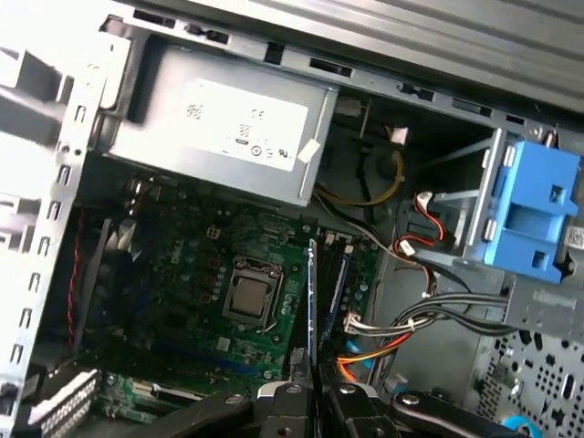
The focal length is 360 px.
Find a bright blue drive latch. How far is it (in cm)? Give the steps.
Pixel: (534, 189)
Endpoints: (517, 272), (548, 147)
Span in pixels = sqrt((548 - 517)^2 + (272 - 147)^2) = 129 px
Physical span ≈ 8.0 cm
Distance from the camera = focal length * physical span / span in pixels = 360 * 8.0 / 129 = 22.3 cm
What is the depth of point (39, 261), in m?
0.21
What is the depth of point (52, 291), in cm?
22.0
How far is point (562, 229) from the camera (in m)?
0.23
